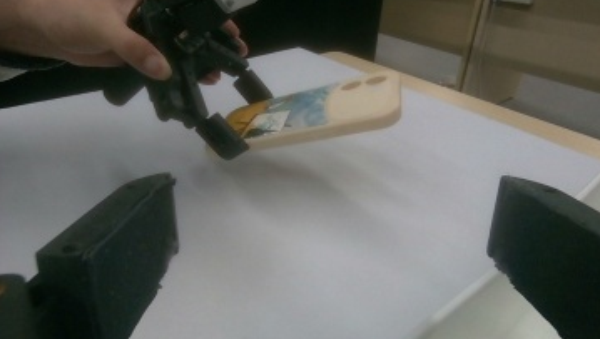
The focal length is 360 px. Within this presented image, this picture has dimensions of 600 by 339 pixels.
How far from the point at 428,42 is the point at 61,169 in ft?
6.09

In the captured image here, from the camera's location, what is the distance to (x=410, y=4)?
6.083 ft

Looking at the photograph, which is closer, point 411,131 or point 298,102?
point 298,102

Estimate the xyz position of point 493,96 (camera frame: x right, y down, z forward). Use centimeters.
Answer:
(104.5, -39.7, 194.7)

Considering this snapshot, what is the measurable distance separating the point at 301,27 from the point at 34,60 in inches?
47.79

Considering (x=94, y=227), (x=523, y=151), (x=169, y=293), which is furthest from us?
(x=523, y=151)

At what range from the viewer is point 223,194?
0.33 metres

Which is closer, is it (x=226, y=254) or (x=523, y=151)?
(x=226, y=254)

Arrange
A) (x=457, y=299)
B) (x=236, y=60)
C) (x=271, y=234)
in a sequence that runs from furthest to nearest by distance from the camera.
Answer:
1. (x=236, y=60)
2. (x=271, y=234)
3. (x=457, y=299)

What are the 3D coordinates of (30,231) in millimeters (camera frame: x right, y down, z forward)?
(-215, 49, 288)

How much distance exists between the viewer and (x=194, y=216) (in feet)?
0.99

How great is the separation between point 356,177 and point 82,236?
30.2 centimetres

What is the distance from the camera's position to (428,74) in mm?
2426

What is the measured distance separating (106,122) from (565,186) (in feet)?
1.65

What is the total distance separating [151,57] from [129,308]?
0.23 meters

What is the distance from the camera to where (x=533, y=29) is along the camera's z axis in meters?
1.46

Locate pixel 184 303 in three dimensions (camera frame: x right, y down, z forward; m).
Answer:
(-0.074, 0.086, 0.235)

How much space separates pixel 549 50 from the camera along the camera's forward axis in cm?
145.0

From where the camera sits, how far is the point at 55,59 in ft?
1.00

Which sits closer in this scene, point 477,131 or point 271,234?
point 271,234

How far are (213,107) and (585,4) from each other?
151.1 cm

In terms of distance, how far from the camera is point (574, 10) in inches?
52.77

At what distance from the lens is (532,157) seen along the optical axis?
376 mm
